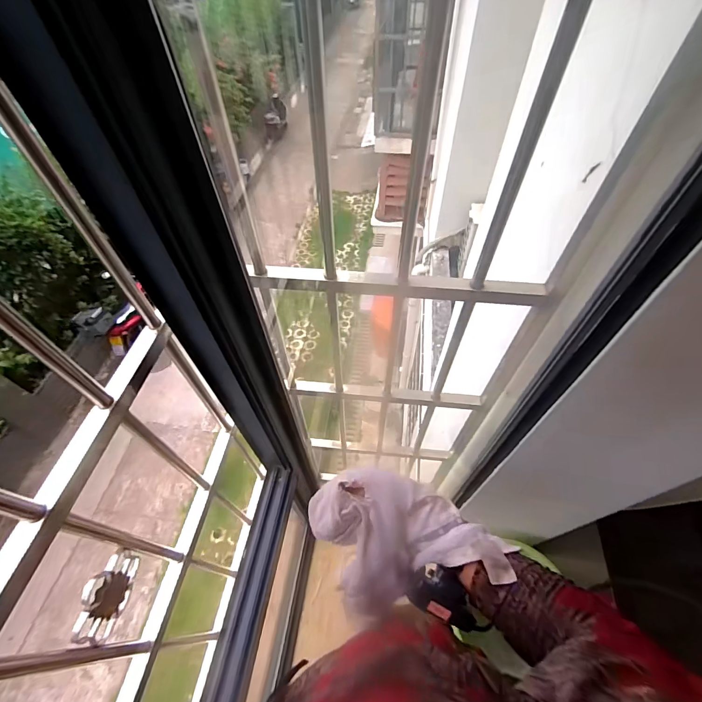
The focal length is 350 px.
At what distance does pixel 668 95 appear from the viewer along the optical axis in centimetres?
32.8

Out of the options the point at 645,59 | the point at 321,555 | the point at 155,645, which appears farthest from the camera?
the point at 321,555

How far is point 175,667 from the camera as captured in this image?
2.481ft

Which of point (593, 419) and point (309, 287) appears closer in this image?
point (593, 419)

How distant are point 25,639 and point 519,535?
106.9 cm

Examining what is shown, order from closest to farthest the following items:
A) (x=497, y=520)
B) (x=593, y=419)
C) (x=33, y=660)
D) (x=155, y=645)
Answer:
(x=33, y=660) < (x=155, y=645) < (x=593, y=419) < (x=497, y=520)

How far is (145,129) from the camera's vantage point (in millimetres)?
265

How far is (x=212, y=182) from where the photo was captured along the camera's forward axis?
0.331 meters

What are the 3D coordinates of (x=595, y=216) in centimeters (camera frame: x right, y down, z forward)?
(29.7, -16.4, 42.8)

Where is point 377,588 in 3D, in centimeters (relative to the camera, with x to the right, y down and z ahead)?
(3.4, 30.3, 44.9)

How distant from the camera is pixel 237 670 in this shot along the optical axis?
67.3cm

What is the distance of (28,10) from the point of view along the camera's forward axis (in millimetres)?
210

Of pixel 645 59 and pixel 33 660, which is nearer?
pixel 33 660

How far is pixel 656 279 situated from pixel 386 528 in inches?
15.00

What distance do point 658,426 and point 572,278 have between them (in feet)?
1.555

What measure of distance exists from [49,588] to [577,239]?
729mm

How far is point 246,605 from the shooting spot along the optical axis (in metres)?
0.737

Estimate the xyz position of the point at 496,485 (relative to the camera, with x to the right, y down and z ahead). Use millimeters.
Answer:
(435, 400, 1051)

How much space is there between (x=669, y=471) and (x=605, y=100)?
69.6 cm

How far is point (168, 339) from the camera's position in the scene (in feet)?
1.671

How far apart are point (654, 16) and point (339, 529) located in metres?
0.727

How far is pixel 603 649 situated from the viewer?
261 millimetres

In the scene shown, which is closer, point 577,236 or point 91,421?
point 91,421
